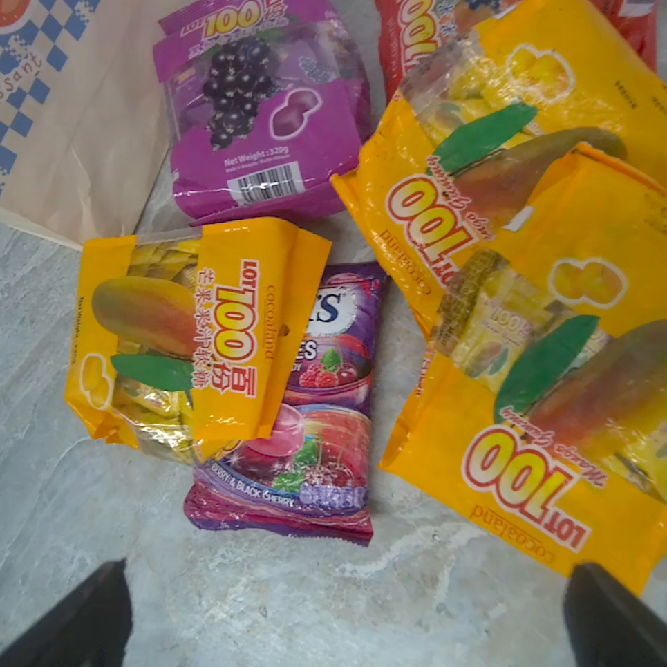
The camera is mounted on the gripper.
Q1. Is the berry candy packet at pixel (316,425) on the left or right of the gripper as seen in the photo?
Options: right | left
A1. left

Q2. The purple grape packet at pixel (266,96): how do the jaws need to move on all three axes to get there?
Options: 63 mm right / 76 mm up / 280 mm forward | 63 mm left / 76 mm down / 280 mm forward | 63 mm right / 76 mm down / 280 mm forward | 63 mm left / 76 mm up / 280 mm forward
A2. 63 mm left / 76 mm up / 280 mm forward

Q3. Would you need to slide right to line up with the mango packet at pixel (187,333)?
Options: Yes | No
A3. No

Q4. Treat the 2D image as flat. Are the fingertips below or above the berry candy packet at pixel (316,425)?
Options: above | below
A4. below

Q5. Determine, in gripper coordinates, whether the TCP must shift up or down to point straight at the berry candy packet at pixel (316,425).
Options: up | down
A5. down

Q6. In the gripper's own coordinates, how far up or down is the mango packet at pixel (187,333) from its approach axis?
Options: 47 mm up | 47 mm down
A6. 47 mm down

